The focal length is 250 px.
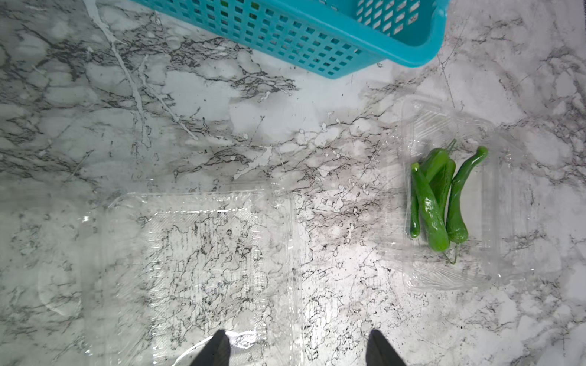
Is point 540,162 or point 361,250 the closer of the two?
point 361,250

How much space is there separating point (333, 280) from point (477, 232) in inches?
8.52

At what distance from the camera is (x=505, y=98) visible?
0.37 m

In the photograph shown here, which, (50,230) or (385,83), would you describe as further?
(385,83)

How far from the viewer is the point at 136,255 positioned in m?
0.20

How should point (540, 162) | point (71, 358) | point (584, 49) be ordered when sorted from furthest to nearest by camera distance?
point (584, 49)
point (540, 162)
point (71, 358)

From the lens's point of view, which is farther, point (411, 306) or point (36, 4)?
point (411, 306)

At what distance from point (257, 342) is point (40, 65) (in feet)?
0.90

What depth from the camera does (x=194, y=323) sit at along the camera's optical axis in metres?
0.21

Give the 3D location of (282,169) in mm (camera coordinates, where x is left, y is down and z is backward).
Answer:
(10, -12, -248)

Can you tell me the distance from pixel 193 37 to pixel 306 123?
0.13 metres

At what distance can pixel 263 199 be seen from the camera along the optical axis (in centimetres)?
23.9

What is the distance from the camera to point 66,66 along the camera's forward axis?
198mm

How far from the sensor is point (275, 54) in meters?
0.24

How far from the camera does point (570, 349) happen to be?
1.216 ft

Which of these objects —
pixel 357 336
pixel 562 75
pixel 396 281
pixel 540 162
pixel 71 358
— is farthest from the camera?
pixel 562 75

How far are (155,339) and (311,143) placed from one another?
0.22 meters

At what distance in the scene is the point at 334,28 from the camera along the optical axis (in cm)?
17.3

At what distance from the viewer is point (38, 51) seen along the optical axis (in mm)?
194

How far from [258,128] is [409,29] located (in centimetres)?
14.8

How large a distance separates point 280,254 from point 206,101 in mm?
150

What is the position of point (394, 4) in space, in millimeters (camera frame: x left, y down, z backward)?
(-90, -148, -232)

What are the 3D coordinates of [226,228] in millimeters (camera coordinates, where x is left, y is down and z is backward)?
(60, 39, -226)
